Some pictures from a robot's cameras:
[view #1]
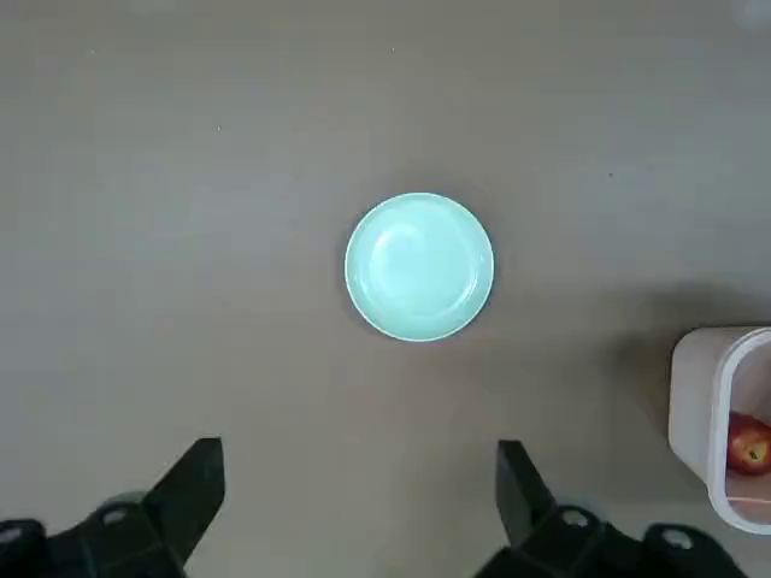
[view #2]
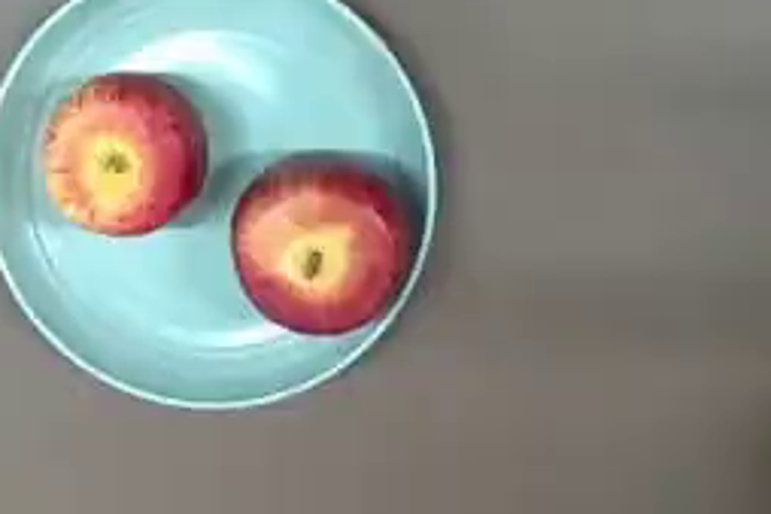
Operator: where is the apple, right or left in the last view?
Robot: left
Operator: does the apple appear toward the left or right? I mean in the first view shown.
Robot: right
